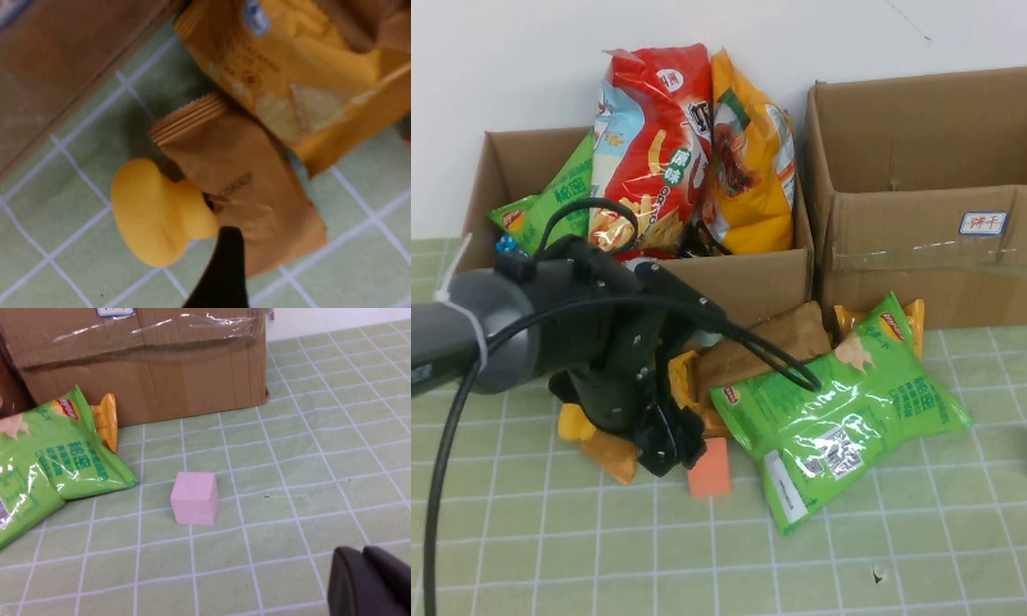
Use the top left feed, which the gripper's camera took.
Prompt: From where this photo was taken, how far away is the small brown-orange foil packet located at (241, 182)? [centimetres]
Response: Roughly 14 cm from the viewpoint.

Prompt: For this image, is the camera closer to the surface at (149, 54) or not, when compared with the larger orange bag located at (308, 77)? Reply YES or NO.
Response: NO

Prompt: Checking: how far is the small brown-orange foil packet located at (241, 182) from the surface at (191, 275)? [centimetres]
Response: The distance is about 7 cm.

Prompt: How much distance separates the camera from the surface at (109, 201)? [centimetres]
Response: Roughly 19 cm from the viewpoint.

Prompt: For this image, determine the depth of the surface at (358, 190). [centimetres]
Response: Roughly 17 cm.

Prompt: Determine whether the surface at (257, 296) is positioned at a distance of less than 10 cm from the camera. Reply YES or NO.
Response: NO

